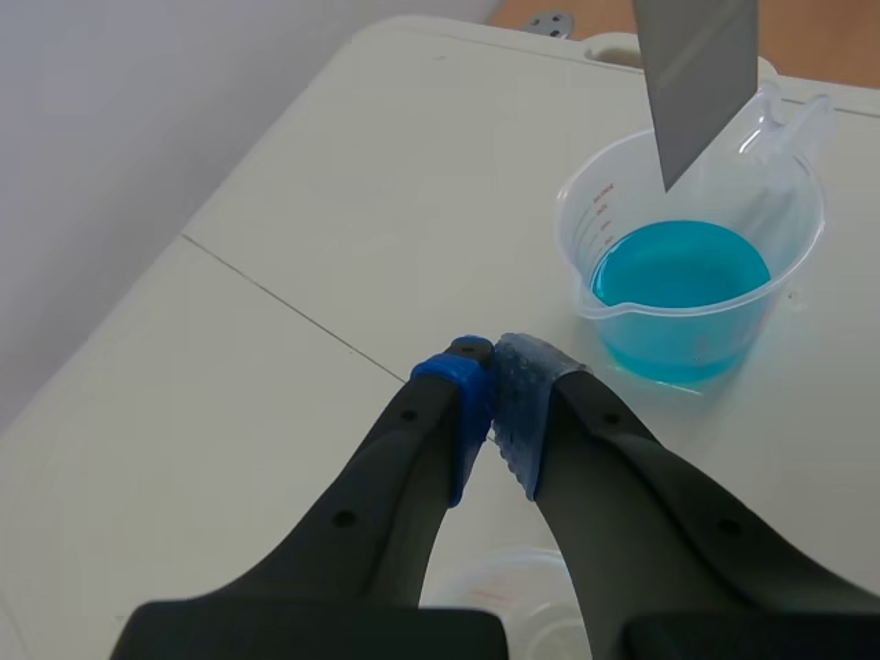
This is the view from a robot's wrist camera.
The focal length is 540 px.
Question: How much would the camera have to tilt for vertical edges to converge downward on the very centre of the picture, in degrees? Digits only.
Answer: 35

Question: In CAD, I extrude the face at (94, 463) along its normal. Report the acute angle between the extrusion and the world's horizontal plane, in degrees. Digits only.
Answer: 90

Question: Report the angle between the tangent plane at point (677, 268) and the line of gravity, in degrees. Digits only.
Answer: 79

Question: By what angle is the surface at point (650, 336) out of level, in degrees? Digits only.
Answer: 85

